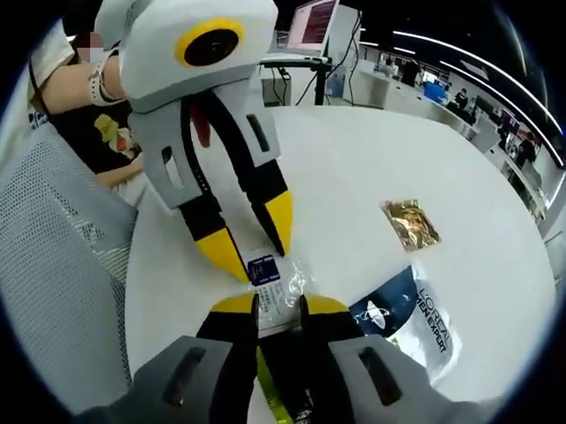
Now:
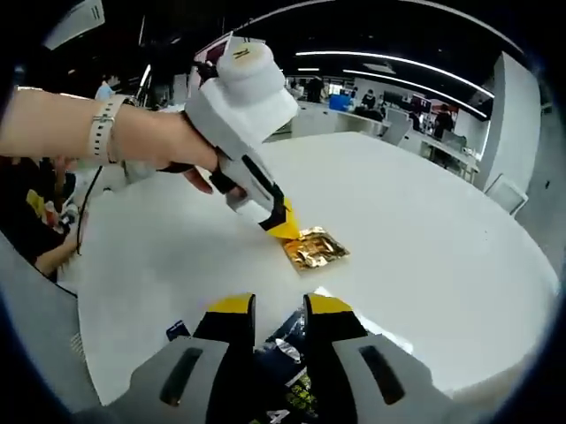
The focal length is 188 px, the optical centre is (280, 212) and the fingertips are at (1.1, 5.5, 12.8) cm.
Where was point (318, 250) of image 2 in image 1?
[419, 229]
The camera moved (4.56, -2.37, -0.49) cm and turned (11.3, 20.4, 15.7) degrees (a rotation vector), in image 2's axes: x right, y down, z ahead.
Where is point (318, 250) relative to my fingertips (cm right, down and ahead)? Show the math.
Match in image 1: (419, 229)
Lens distortion: too large to triangulate
Estimated depth ≈ 20.9 cm
Right of the camera ≈ 4.4 cm
Down from the camera ≈ 4.4 cm
Offset = (right, down, depth) - fingertips = (4.4, 4.4, 20.9) - (1.1, 5.5, 12.8) = (3.3, -1.1, 8.1) cm
Would closing now pinch that exact spot? no
